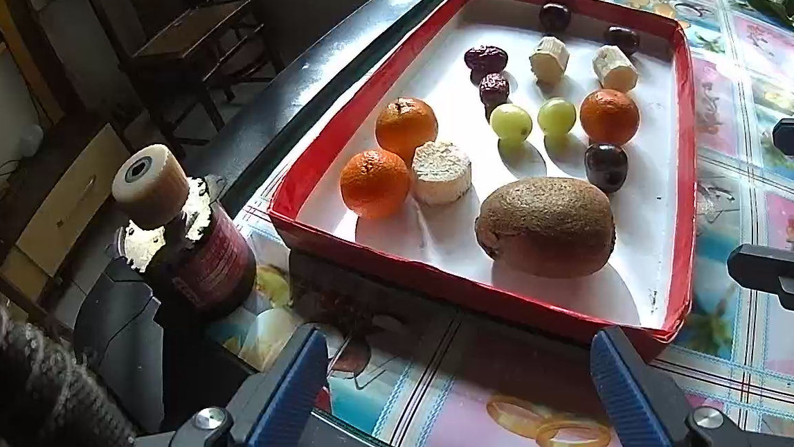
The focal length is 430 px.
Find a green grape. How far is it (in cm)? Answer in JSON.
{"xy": [511, 123], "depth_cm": 24.3}
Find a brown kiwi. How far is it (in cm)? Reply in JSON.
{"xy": [542, 226], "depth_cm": 17.4}
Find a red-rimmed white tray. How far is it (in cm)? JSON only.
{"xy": [423, 247], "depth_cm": 21.6}
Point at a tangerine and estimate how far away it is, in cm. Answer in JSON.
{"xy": [608, 116], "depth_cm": 23.4}
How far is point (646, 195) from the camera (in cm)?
23.0
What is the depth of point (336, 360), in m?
0.183
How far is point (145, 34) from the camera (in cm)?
111.9
